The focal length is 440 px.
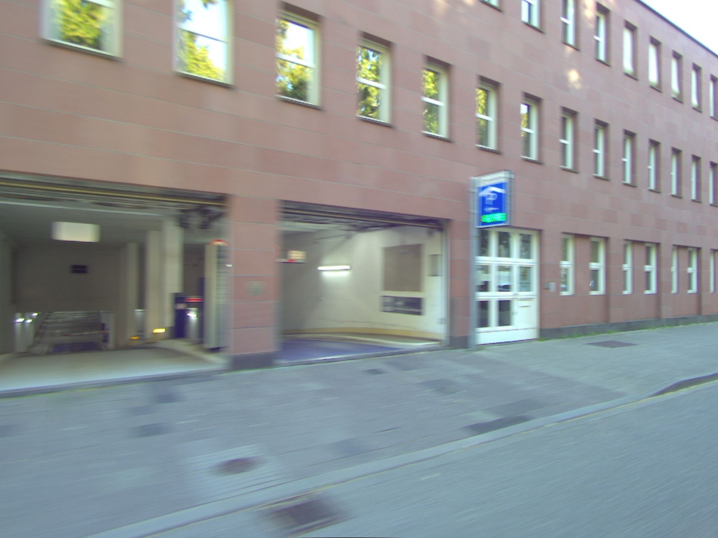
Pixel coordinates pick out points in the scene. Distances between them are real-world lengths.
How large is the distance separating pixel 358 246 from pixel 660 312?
32.5 ft

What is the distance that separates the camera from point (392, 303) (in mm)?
10660

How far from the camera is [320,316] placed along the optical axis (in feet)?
44.7

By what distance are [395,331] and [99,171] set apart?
7.02 m

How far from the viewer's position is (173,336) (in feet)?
33.5

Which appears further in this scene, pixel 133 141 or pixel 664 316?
pixel 664 316

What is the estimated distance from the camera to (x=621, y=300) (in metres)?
13.0

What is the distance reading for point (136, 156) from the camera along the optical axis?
18.7 feet

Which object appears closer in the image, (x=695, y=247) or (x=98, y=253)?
(x=695, y=247)

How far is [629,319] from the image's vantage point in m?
12.9

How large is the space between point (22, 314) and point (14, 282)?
11.4 feet

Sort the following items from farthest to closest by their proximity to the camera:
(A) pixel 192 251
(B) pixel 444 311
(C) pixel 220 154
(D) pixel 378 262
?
1. (A) pixel 192 251
2. (D) pixel 378 262
3. (B) pixel 444 311
4. (C) pixel 220 154

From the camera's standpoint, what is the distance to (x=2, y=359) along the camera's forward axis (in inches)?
314

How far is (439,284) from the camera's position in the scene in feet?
30.7

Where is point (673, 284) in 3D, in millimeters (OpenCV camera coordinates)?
(10440, 479, 14848)

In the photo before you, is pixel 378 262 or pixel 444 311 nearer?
pixel 444 311

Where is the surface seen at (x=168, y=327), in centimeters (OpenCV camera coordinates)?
(-502, 148, 1157)

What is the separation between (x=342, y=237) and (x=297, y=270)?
305 centimetres

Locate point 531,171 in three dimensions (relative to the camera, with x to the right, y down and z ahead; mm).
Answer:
(4054, -2192, 10440)

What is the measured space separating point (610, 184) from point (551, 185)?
284 centimetres

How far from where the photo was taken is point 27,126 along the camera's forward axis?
16.6ft

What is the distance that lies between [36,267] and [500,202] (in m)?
23.5

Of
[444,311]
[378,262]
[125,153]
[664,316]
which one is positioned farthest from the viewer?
[664,316]
